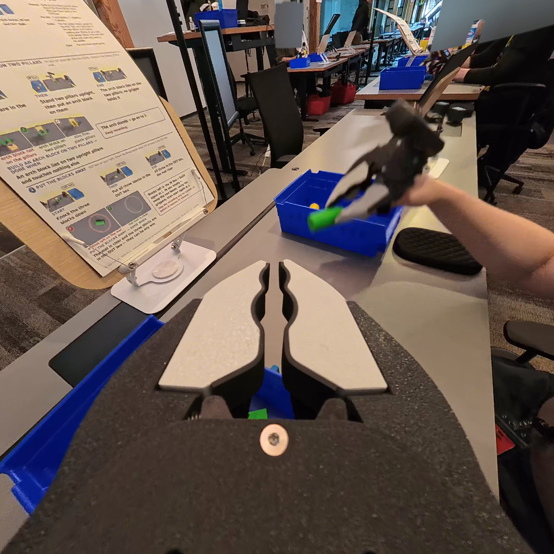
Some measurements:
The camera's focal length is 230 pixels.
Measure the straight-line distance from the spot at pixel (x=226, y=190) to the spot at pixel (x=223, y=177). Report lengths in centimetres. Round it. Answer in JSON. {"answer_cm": 49}
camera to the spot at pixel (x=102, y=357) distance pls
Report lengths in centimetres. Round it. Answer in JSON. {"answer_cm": 43}
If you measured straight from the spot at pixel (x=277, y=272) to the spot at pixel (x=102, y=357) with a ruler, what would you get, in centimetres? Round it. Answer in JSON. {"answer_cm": 38}
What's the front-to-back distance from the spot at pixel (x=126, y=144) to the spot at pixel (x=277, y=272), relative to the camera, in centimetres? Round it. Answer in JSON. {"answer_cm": 16}
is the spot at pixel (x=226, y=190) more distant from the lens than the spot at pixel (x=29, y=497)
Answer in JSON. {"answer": true}
